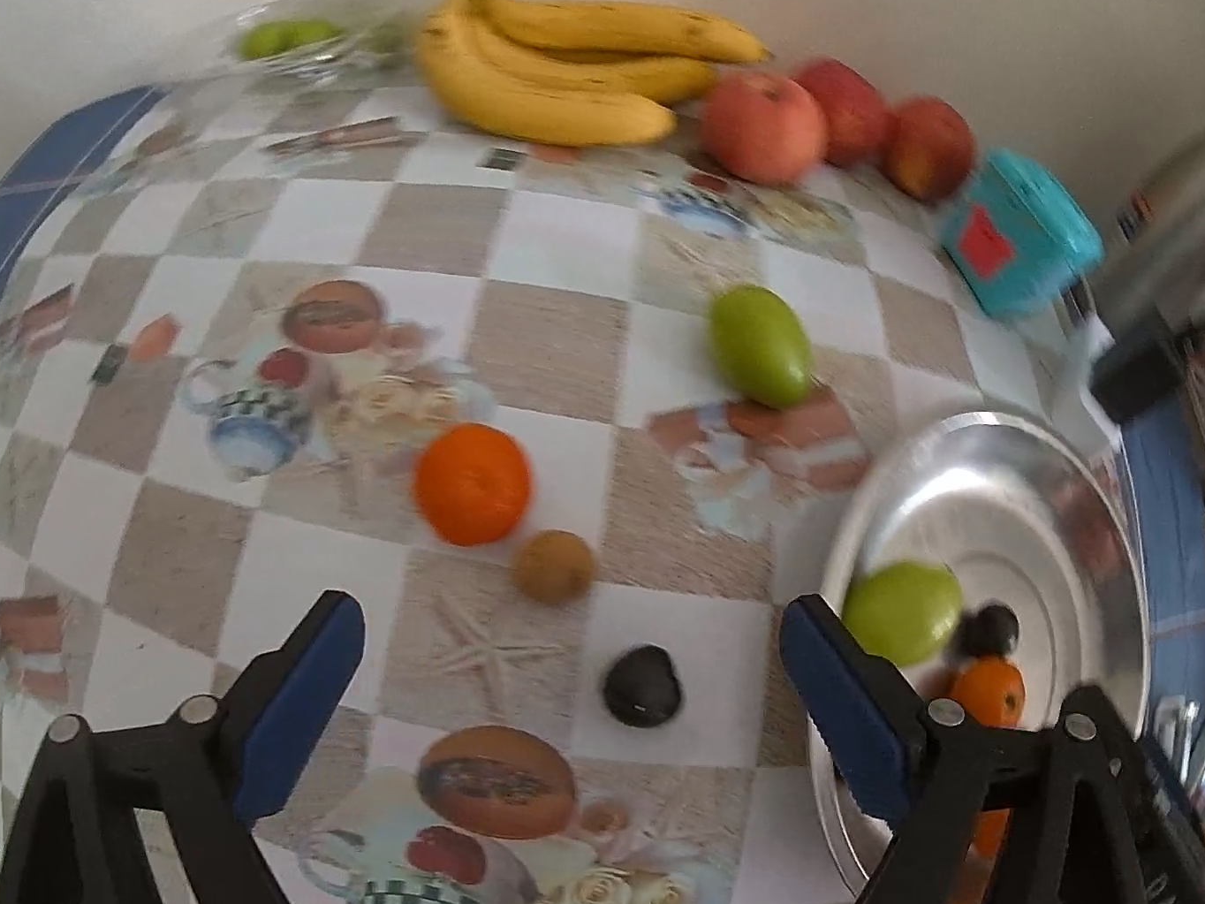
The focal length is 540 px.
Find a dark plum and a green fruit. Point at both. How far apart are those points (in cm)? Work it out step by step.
Dark plum: pixel (640, 686), depth: about 15.5 cm
Green fruit: pixel (761, 346), depth: about 19.9 cm
Difference in the image plane: about 12.4 cm
Depth difference = 19.9 - 15.5 = 4.4 cm
Distance = sqrt(difference in the image plane^2 + depth difference^2) = sqrt(12.4^2 + 4.4^2) = 13.2 cm
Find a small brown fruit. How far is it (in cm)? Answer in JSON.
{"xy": [552, 566], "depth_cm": 16.9}
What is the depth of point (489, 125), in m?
0.28
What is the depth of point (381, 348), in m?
0.22
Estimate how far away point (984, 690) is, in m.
0.15
